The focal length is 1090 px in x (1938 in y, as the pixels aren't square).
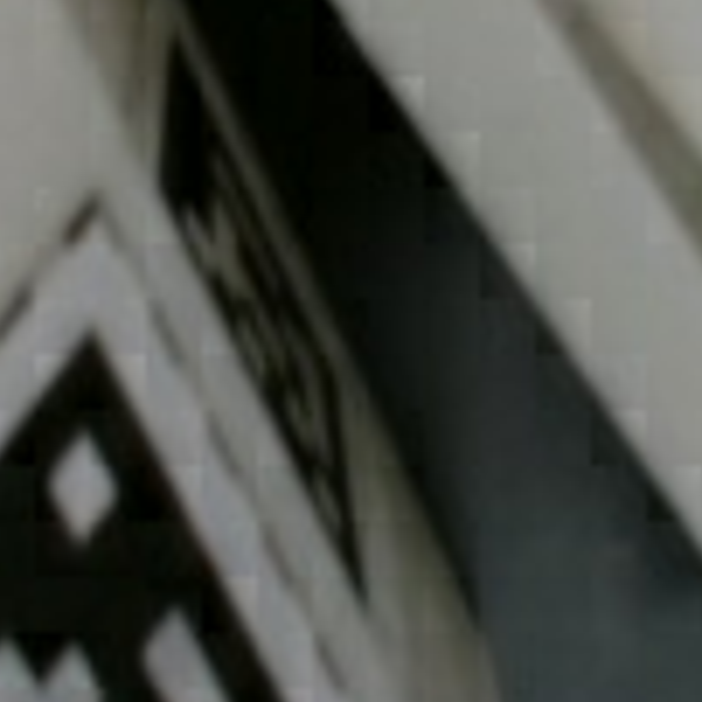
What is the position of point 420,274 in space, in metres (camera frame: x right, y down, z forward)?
(0.006, -0.004, 0.089)

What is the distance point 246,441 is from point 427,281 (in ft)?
0.110

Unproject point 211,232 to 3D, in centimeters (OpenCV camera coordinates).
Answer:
(-0.8, -0.4, 6.2)

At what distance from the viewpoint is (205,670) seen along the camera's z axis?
0.200 ft

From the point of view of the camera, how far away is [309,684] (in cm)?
6.2

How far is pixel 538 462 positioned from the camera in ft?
0.309

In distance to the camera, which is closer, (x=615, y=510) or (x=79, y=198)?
(x=79, y=198)

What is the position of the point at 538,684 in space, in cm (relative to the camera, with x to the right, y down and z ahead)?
(1.7, 1.7, 9.9)

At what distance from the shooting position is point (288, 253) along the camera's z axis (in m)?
0.082

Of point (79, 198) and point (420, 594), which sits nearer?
point (79, 198)

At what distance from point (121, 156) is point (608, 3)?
0.031m

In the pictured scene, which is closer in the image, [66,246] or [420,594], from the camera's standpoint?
[66,246]

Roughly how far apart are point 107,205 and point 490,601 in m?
0.051

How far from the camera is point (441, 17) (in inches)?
2.16

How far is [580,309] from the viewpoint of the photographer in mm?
59

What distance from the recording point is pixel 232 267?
0.064 meters

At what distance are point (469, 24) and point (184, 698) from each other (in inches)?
1.02

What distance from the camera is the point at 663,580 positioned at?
98 millimetres

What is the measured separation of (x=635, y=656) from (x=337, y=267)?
0.035 m

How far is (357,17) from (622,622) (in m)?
0.055

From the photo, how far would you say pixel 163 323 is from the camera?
2.22 inches
